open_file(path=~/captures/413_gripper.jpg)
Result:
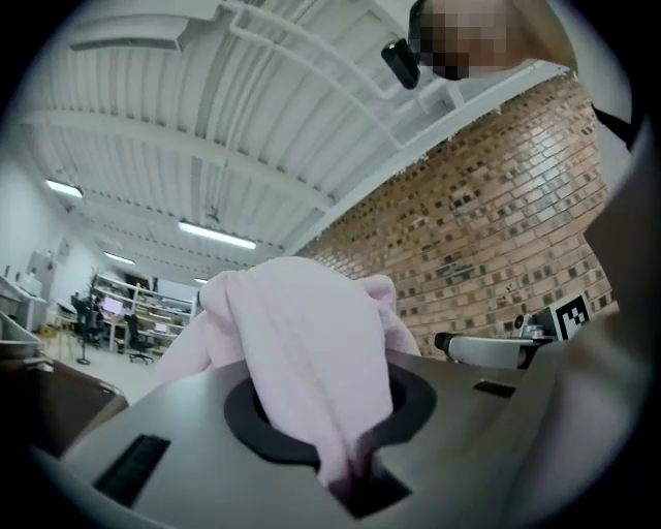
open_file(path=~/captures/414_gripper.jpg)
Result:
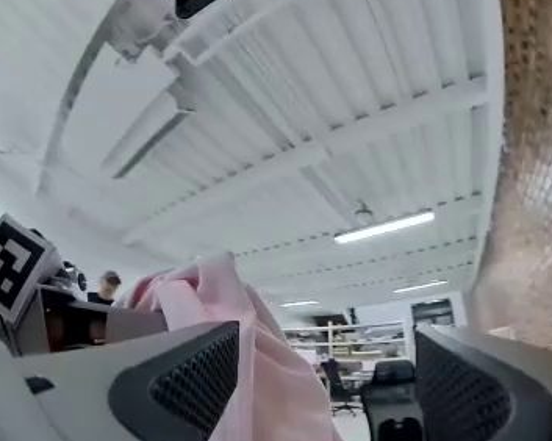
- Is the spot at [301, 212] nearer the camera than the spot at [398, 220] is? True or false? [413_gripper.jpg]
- False.
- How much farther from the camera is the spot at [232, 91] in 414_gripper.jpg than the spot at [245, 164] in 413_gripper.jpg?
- 1.2 ft.
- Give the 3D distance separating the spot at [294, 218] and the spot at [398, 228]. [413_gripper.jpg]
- 6.1 ft.
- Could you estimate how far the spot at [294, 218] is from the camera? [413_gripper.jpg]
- 8.2 ft.
